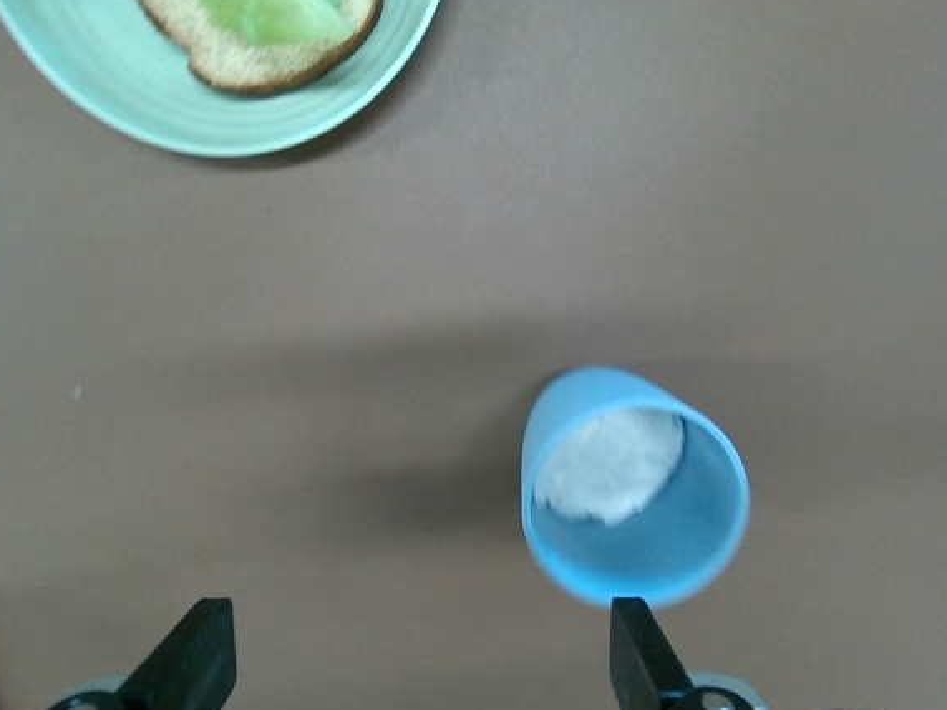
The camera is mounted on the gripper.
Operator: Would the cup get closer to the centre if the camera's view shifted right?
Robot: yes
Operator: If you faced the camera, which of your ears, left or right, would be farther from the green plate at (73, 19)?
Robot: left
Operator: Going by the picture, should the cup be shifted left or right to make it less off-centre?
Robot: left
